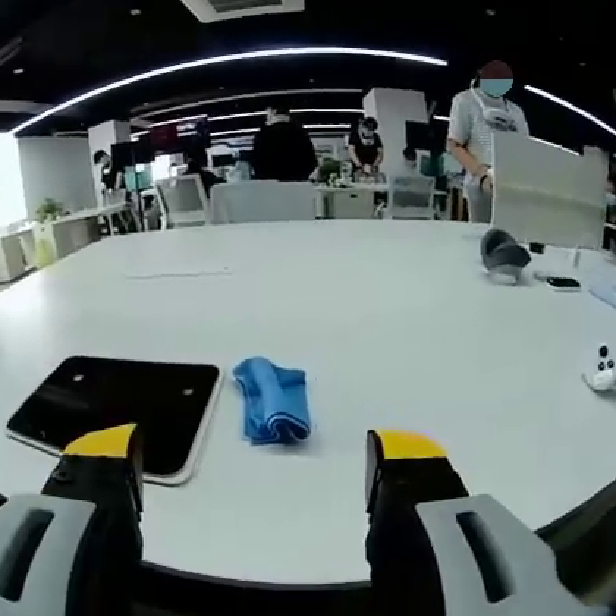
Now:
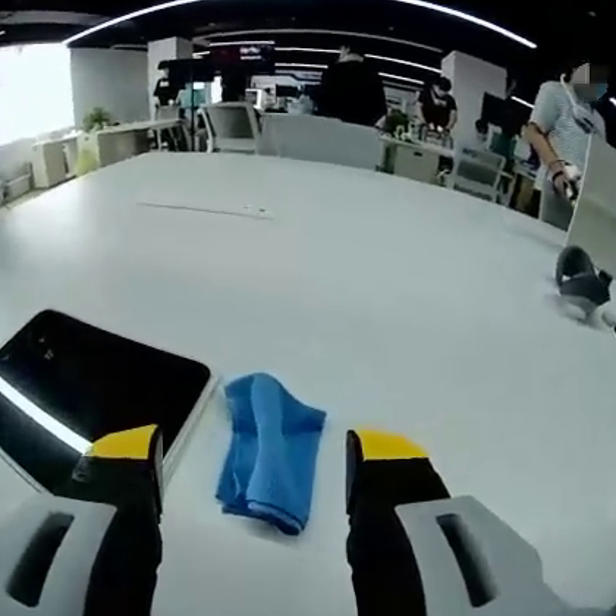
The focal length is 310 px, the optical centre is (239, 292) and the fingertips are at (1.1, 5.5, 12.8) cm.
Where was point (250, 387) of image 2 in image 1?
[250, 366]
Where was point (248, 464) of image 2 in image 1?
[261, 409]
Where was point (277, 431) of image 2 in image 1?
[276, 386]
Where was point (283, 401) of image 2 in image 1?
[275, 370]
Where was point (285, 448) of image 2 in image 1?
[284, 395]
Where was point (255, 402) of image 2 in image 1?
[255, 370]
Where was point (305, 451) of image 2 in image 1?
[298, 395]
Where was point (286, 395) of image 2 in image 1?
[275, 367]
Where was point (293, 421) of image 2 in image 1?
[284, 380]
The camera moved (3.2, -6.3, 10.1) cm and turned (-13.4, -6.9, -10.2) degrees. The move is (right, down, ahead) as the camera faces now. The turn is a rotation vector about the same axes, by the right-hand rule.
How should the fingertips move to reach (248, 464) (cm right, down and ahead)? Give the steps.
Same point in image 1: (261, 409)
Lens distortion: too large to triangulate
Estimated depth ≈ 17.2 cm
Right of the camera ≈ 0.6 cm
Down from the camera ≈ 10.7 cm
Offset = (right, down, depth) − fingertips = (0.6, 10.7, 17.2) − (1.1, 5.5, 12.8) = (-0.5, 5.2, 4.4) cm
Between the fingers? no
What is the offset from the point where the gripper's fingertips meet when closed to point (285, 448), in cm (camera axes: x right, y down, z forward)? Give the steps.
Same point in image 1: (284, 395)
Lens distortion: too large to triangulate
Estimated depth ≈ 16.6 cm
Right of the camera ≈ 2.7 cm
Down from the camera ≈ 9.2 cm
Offset = (right, down, depth) − fingertips = (2.7, 9.2, 16.6) − (1.1, 5.5, 12.8) = (1.6, 3.7, 3.8) cm
Between the fingers? no
